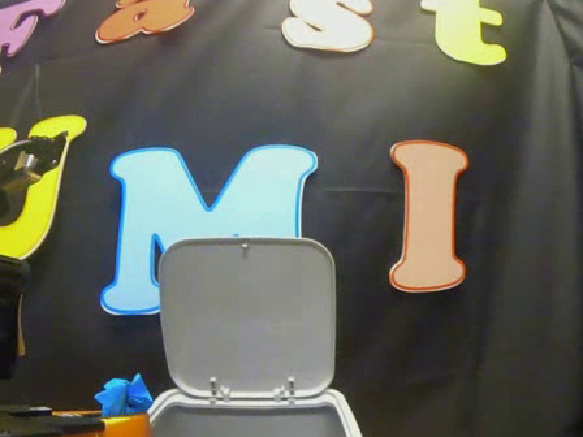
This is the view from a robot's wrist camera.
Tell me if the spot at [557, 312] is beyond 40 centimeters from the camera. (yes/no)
yes

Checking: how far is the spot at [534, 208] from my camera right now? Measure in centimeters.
70.0 centimeters

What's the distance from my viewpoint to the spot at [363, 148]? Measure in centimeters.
70.3 centimeters

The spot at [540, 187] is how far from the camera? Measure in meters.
0.702 meters

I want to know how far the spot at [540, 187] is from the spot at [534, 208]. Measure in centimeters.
5.1 centimeters

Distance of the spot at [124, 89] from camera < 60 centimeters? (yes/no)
no

